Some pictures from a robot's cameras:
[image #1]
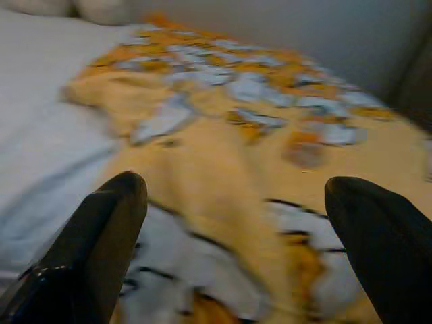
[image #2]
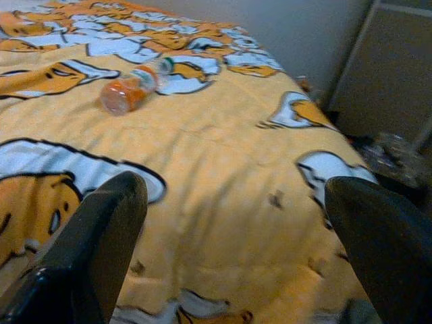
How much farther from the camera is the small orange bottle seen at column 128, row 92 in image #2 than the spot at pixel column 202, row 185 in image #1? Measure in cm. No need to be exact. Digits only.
10
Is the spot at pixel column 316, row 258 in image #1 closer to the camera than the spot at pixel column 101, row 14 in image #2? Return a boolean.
True
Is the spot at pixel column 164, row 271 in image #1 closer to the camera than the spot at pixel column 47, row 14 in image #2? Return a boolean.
True
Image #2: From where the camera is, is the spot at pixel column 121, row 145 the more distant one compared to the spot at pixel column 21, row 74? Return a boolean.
False
